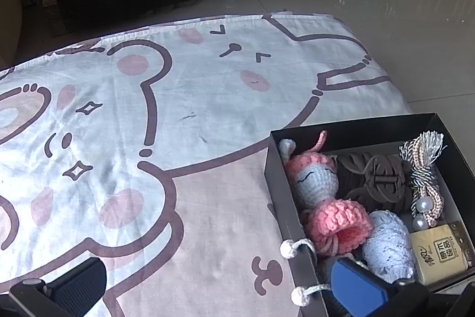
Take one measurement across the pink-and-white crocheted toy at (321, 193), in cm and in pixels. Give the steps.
Actual size ≈ 9.7 cm
Opposite edges: (301, 153), (350, 251)
Size in pixels = √((350 − 301)² + (251 − 153)²) = 110 px
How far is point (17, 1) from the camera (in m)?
0.705
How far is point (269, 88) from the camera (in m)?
0.425
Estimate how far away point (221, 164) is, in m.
0.362
